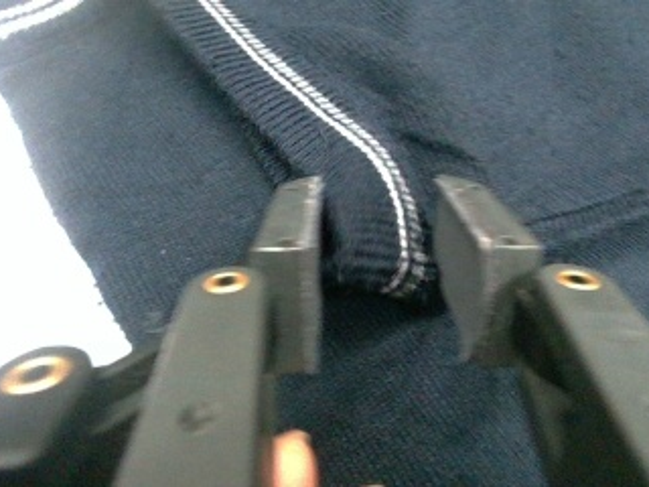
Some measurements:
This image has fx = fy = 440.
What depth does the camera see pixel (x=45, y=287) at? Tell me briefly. Somewhere near 4.2 inches.
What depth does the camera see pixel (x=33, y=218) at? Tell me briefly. Somewhere near 4.5 inches.
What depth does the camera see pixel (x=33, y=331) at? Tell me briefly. Somewhere near 4.3 inches.
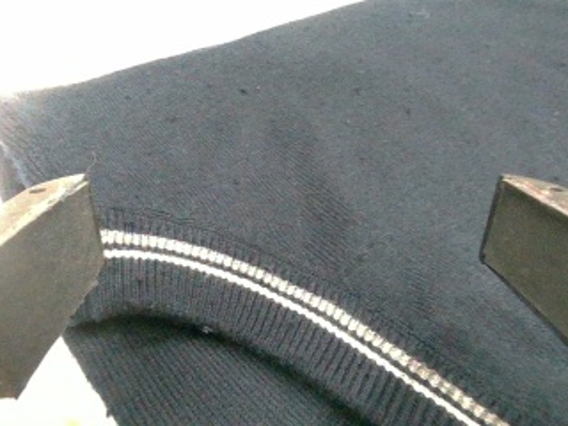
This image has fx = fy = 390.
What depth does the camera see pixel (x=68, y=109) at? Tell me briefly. Somewhere near 6.1 inches.
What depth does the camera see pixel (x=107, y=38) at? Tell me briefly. Somewhere near 8.1 inches.
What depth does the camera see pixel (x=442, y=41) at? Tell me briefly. Somewhere near 9.8 inches.
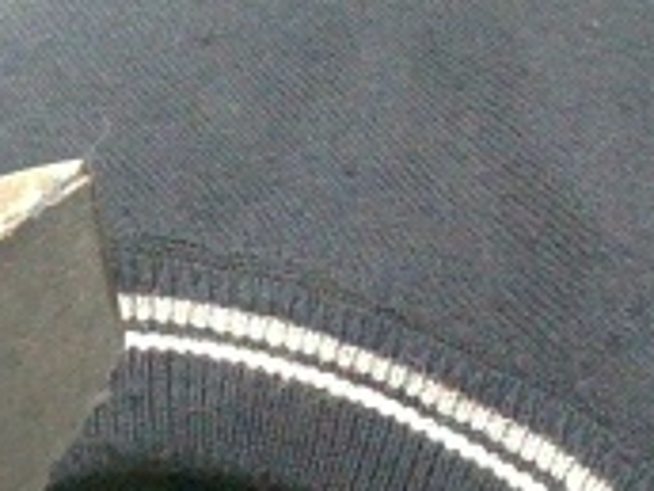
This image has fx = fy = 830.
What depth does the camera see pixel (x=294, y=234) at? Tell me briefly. Somewhere near 5.5 inches.
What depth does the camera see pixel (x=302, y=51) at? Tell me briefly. Somewhere near 6.7 inches.
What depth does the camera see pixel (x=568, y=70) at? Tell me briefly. Somewhere near 6.4 inches.
